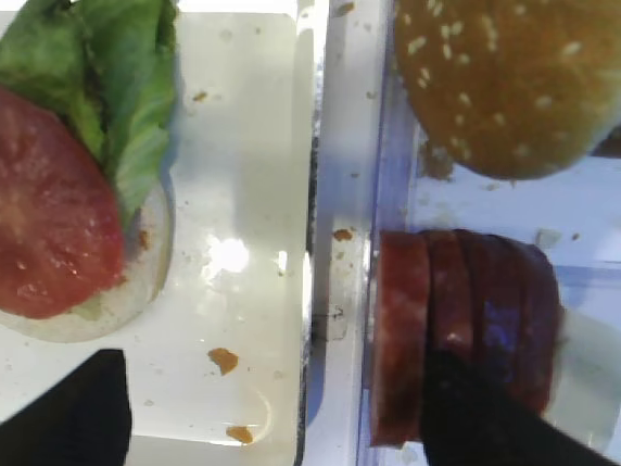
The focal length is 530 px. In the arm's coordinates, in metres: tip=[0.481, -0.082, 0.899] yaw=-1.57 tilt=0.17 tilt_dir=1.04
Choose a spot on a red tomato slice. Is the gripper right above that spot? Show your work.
Red tomato slice: at (24, 214)
Going straight down, the gripper lands at: (300, 291)
Gap right in the picture ≈ -0.084 m
Gap up in the picture ≈ 0.027 m
Picture right, in the arm's axes = (cos(yaw), sin(yaw)) = (cos(-1.57), sin(-1.57)) = (0.001, -1.000)
Picture up, in the arm's axes = (-sin(yaw), cos(yaw)) = (1.000, 0.001)
Move = gap right × picture right + gap up × picture up = -0.084 × (0.001, -1.000) + 0.027 × (1.000, 0.001) = (0.027, 0.084) m
Target = tip + move = (0.481, -0.082) + (0.027, 0.084) = (0.508, 0.002) m
Distance to move = √(0.027² + 0.084²) = 0.088 m
Lined up (within 0.02 m)? 0.088 ≥ 0.02, so no
